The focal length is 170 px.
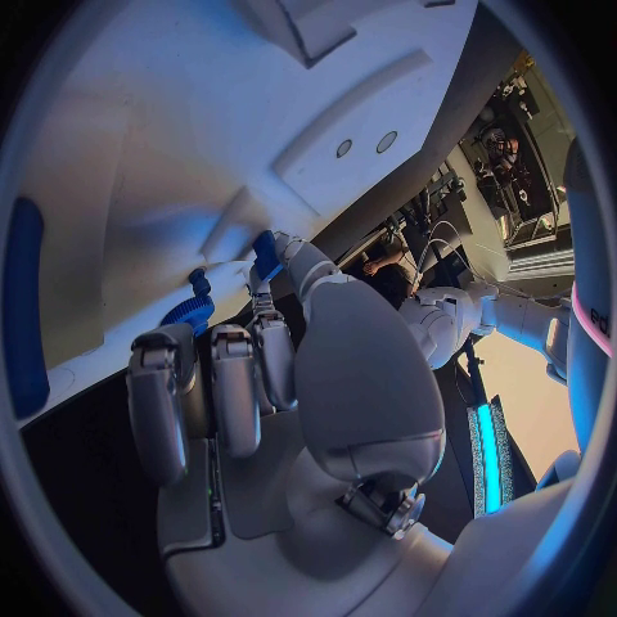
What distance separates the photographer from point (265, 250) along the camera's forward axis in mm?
133

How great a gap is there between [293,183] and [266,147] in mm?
36

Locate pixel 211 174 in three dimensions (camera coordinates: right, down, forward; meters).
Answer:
(-0.043, -0.050, 0.065)

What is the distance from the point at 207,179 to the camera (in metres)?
0.07

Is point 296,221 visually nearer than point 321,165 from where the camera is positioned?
No

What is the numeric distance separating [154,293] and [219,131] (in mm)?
100

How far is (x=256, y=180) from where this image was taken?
88mm

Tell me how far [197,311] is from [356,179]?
192 millimetres

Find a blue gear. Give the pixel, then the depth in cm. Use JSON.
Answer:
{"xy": [189, 307], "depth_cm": 14.3}

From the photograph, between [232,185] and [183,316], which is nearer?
[232,185]

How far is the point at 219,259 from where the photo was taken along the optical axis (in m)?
0.12

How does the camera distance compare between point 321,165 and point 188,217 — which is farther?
point 321,165

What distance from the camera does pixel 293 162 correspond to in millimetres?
89

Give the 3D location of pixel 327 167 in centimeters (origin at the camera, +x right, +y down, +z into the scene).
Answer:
(1.7, -8.2, 11.1)

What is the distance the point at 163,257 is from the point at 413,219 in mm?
854

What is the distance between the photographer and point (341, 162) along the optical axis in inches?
4.52

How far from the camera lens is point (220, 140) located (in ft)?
0.18

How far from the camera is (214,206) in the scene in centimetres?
8.3
